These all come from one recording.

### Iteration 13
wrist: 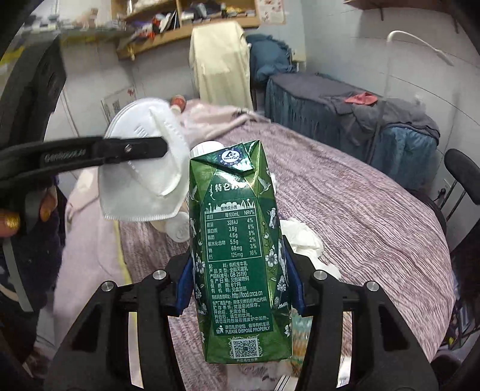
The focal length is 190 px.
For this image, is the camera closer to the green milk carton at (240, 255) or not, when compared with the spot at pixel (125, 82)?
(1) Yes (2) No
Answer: 1

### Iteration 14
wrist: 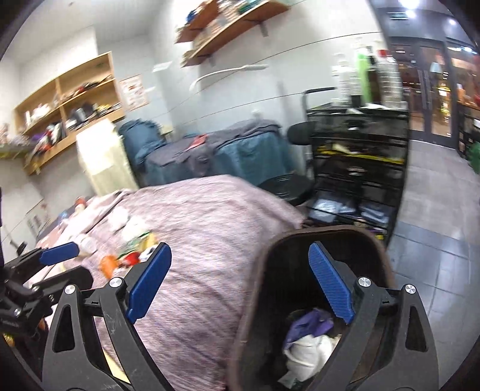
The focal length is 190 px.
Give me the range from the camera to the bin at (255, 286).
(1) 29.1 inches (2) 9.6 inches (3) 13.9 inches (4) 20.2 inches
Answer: 2
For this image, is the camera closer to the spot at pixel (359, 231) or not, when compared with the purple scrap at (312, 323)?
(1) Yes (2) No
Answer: 1
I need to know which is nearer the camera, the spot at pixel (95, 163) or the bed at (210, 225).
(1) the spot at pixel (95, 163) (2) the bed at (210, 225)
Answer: 2

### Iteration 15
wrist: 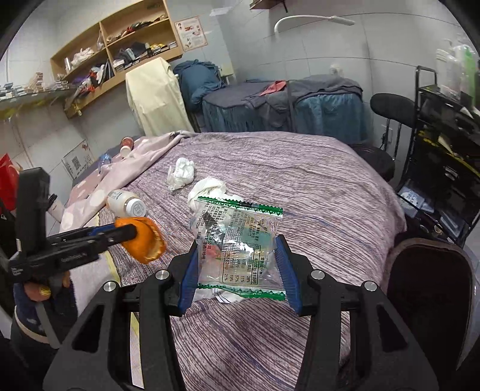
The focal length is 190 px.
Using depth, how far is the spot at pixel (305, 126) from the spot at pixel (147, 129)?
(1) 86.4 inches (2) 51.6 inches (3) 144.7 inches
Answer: 2
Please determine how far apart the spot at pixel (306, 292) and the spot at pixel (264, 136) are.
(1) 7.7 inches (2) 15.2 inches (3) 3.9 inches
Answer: 2

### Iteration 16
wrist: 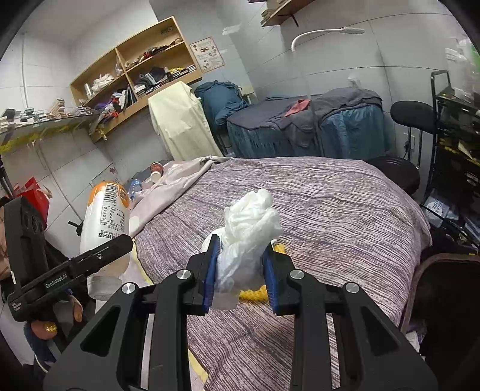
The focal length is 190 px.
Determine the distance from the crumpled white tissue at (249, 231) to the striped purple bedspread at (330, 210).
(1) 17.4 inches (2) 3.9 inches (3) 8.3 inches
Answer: 3
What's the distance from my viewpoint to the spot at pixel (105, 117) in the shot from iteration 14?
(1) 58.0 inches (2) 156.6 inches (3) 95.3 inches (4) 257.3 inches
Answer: 1
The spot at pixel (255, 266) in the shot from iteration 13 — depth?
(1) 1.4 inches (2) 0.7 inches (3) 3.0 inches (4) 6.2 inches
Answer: 3

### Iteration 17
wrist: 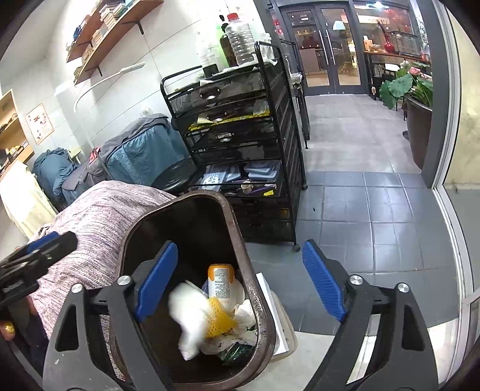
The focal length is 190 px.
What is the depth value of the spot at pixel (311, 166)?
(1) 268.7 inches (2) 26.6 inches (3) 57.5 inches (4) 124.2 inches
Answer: 3
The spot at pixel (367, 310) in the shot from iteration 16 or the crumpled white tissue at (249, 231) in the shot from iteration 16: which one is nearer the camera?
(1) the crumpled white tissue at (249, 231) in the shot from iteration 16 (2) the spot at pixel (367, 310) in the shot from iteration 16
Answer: 2
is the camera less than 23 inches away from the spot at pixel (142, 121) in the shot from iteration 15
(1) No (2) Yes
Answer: 1
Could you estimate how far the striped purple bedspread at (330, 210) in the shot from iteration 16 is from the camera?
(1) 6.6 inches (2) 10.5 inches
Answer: 2
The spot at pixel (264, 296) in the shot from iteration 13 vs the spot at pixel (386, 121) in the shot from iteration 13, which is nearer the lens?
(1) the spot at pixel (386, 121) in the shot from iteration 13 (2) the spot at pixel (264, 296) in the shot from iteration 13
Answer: 2
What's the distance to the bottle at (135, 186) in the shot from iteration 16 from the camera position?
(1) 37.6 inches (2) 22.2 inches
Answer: 1
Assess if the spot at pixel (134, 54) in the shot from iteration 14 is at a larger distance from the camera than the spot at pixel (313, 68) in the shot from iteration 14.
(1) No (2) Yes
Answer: 2
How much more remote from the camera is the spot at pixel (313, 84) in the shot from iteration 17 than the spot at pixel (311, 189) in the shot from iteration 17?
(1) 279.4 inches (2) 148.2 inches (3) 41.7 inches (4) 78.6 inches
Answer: 4
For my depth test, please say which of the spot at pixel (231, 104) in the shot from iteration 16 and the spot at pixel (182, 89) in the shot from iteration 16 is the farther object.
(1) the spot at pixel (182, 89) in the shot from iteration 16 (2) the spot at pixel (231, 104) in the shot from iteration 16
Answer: 2
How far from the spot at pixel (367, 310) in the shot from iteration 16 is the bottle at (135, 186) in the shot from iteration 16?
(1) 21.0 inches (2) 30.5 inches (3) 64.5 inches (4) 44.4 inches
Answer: 4
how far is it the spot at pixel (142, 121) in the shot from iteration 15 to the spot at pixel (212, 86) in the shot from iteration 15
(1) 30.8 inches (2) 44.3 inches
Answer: 2
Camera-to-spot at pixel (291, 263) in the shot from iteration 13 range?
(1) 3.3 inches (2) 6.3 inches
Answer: 1
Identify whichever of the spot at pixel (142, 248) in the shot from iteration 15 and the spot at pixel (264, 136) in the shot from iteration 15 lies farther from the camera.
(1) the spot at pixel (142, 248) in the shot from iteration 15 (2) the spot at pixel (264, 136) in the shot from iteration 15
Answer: 2
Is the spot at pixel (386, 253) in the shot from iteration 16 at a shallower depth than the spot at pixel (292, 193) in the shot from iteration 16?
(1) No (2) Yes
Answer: 2
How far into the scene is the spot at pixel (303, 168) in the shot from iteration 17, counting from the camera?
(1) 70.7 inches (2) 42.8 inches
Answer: 2
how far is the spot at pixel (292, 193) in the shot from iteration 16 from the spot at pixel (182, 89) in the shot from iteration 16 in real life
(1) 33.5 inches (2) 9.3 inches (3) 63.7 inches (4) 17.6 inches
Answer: 3
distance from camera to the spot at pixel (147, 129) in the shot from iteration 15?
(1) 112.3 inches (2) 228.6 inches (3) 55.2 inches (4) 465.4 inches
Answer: 3
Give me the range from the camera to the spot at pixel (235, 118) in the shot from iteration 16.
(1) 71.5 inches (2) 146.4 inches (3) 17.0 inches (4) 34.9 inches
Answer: 1
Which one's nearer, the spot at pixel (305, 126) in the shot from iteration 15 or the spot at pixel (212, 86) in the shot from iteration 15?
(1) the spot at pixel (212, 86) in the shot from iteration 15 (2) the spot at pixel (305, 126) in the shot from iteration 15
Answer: 2
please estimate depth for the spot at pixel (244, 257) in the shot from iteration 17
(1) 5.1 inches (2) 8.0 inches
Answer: 2
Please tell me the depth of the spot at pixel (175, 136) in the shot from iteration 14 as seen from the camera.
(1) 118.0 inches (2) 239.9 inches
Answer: 1
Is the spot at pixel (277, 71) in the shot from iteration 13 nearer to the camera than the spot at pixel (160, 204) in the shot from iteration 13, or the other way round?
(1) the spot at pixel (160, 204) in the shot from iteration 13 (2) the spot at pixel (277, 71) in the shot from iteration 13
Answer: 1
